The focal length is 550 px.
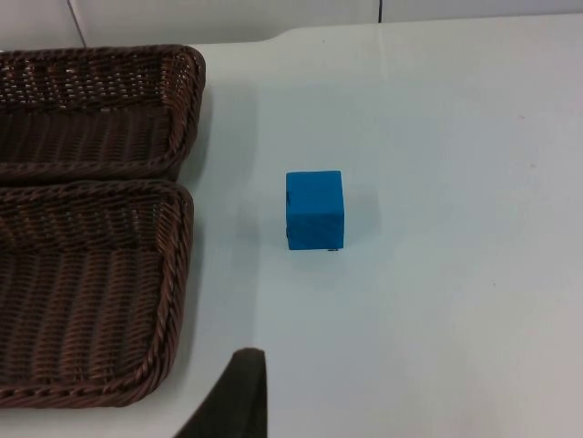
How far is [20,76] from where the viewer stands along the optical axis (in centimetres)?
60.2

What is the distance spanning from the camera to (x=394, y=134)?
1.894 ft

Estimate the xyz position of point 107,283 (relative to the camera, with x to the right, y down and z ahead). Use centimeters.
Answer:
(-15.1, 4.0, 46.4)

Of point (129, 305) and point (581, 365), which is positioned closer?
point (581, 365)

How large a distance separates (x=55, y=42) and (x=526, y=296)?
0.665 metres

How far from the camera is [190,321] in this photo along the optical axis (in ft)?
1.466

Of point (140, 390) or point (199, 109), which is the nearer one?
point (140, 390)

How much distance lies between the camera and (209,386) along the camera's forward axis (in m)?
0.410

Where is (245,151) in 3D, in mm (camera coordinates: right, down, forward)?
(-46, -86, 576)

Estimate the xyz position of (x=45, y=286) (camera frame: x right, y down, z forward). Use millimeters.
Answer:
(-203, 43, 466)

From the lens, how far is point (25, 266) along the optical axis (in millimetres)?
482

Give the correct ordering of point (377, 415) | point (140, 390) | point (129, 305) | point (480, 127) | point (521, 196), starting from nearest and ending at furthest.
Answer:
point (140, 390), point (377, 415), point (129, 305), point (521, 196), point (480, 127)

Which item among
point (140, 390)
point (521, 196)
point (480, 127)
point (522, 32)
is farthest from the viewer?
point (522, 32)

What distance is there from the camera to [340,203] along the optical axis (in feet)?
1.491

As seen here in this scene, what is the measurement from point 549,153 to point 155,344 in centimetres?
41.2

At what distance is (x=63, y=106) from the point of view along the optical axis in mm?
617

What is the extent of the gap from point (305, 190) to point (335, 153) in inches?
4.42

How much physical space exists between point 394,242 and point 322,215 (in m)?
0.077

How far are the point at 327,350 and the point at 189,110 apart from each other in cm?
25.8

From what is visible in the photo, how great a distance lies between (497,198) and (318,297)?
0.639ft

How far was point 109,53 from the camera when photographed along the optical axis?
0.588m

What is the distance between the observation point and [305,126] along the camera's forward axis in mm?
597

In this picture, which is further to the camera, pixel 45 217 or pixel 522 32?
pixel 522 32
